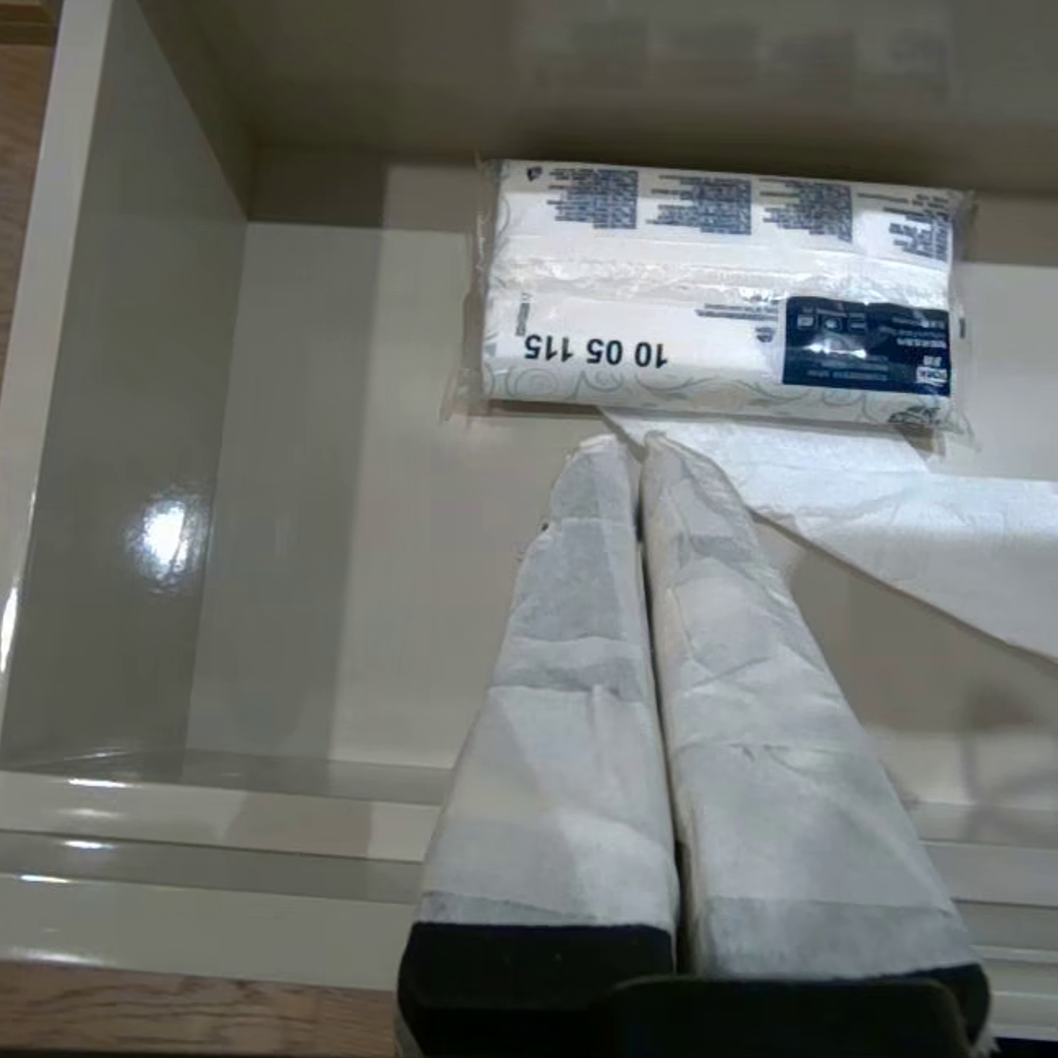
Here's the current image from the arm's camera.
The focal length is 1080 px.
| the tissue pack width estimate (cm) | 10 |
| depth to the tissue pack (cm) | 44 |
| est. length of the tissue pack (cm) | 20 |
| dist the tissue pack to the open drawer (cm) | 24 |
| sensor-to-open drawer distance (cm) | 37 |
